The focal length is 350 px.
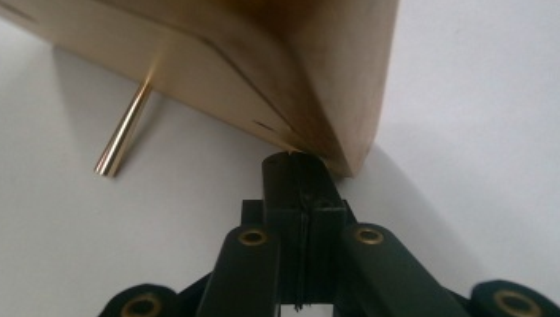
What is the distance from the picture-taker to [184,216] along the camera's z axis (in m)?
0.127

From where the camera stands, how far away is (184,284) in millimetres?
115

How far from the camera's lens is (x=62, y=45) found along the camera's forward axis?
161 mm

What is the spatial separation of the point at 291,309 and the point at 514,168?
9.8 cm

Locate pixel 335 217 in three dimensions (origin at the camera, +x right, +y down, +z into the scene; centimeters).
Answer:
(1.2, 1.3, 7.5)

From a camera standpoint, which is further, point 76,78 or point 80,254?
point 76,78

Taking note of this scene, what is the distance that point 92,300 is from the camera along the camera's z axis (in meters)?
0.113

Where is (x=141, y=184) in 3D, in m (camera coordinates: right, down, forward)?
(-0.055, 0.010, 0.134)

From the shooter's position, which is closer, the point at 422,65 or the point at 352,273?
the point at 352,273

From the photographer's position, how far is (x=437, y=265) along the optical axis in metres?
0.117

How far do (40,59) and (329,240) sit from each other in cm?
17.7

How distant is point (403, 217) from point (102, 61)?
139mm

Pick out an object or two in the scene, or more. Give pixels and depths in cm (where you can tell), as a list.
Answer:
- block (243, 37)
- pin (122, 135): 14.5 cm

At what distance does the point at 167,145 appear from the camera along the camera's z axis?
0.143 meters

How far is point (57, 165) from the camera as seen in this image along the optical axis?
139 mm

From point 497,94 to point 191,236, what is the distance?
139 mm

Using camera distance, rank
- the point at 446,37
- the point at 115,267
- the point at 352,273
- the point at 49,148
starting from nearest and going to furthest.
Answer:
1. the point at 352,273
2. the point at 115,267
3. the point at 49,148
4. the point at 446,37

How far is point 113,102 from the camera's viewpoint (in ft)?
0.506
